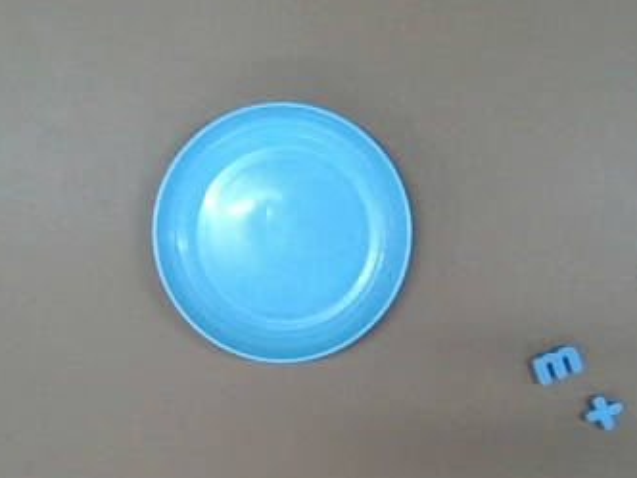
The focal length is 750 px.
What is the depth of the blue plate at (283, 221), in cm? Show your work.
Physical size ≈ 19.8 cm
Edges: (283, 104), (283, 361)
Apparent size = 361 - 104 = 257 px
Distance = focal length * physical size / apparent size = 750 * 19.8 / 257 = 57.8 cm
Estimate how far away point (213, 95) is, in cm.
58.3
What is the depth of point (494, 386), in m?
0.615
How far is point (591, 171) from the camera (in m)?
0.594
